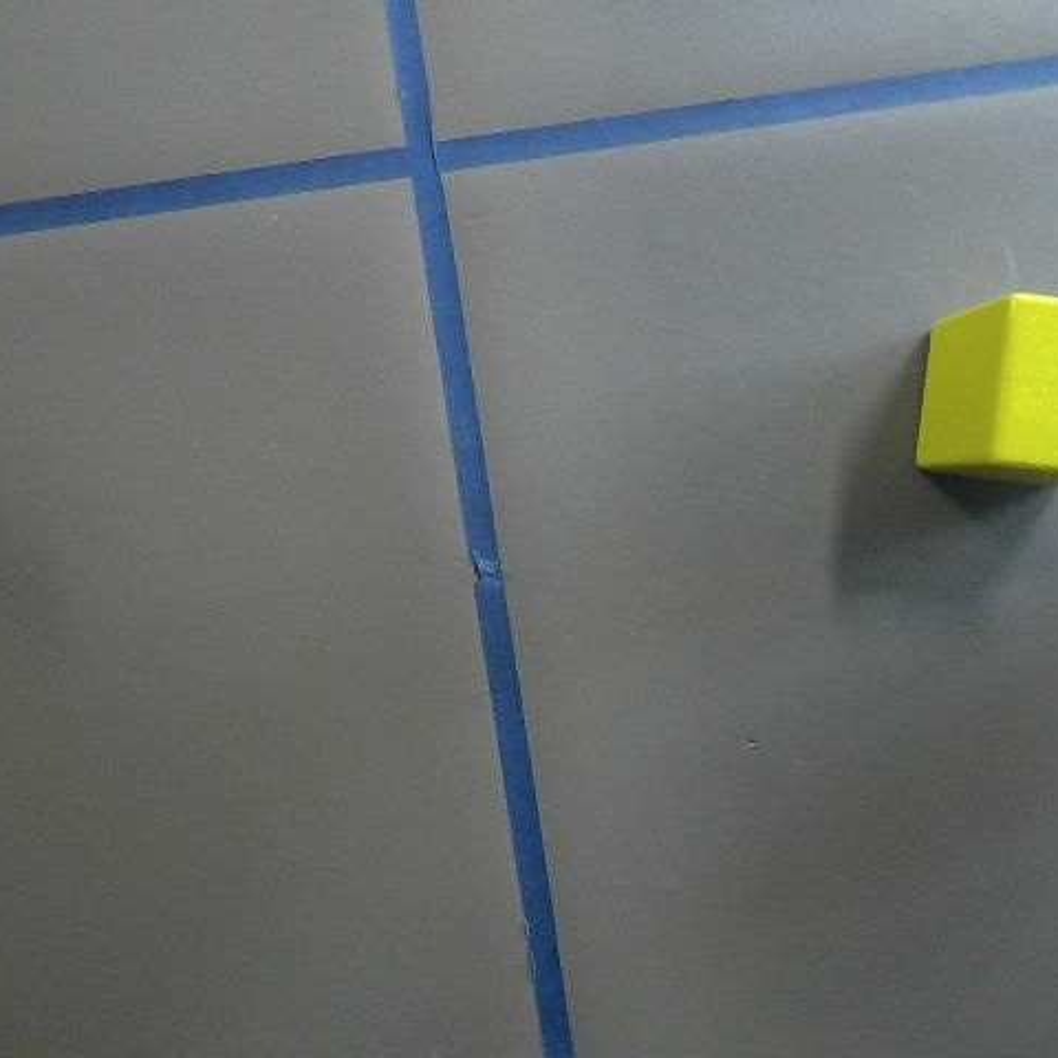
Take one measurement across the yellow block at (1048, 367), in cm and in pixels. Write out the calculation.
True size ≈ 5.2 cm
Edges: (1037, 480), (1056, 296)
Apparent size = √((1056 - 1037)² + (480 - 296)²) = 185 px
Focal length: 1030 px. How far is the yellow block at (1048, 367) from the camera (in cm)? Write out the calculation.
Distance = focal length · true size / apparent size = 1030 · 5.2 / 185 = 29.0 cm
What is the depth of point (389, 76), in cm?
33.0
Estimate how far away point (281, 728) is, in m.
0.336
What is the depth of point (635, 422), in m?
0.336
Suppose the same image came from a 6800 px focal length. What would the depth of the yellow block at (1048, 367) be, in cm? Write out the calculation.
Distance = focal length · true size / apparent size = 6800 · 5.2 / 185 = 191.1 cm
